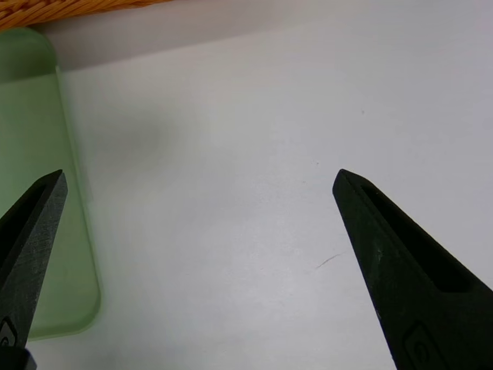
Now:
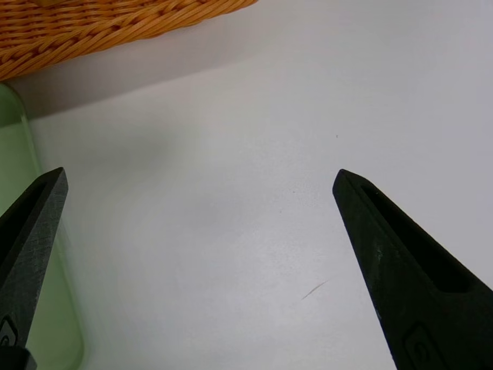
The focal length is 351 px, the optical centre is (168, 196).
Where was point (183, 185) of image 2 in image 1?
[210, 148]
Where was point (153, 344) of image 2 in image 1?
[167, 302]
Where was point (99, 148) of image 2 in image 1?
[130, 105]
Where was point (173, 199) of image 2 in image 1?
[199, 161]
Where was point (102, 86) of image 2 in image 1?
[138, 43]
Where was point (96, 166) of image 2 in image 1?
[125, 123]
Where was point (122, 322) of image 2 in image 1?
[138, 278]
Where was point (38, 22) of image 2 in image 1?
out of view
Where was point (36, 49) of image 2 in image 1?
out of view
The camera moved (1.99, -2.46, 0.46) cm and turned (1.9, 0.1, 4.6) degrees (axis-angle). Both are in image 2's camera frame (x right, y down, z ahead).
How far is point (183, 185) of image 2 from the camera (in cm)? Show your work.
Match in image 1: (210, 148)
Lens distortion: small
With the camera's turn undone = (210, 148) rotated by (-1.9, -0.1, -4.6) degrees = (206, 157)
Disparity in y = 157 - 185 = -28 px
Pixels from centre = 157 - 196 = -39 px
Depth = (focal length × move down - pixels from centre × move ahead) / disparity = (351 × (-2.46) - (-39) × 0.46) / (-28) = (-863.46 - (-17.94)) / (-28) = -845.52 / (-28) = 30.2 cm
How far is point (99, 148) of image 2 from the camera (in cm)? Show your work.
Match in image 1: (130, 105)
Lens distortion: small
With the camera's turn undone = (130, 105) rotated by (-1.9, -0.1, -4.6) degrees = (123, 121)
Disparity in y = 121 - 148 = -27 px
Pixels from centre = 121 - 196 = -75 px
Depth = (focal length × move down - pixels from centre × move ahead) / disparity = (351 × (-2.46) - (-75) × 0.46) / (-27) = (-863.46 - (-34.5)) / (-27) = -828.96 / (-27) = 30.7 cm
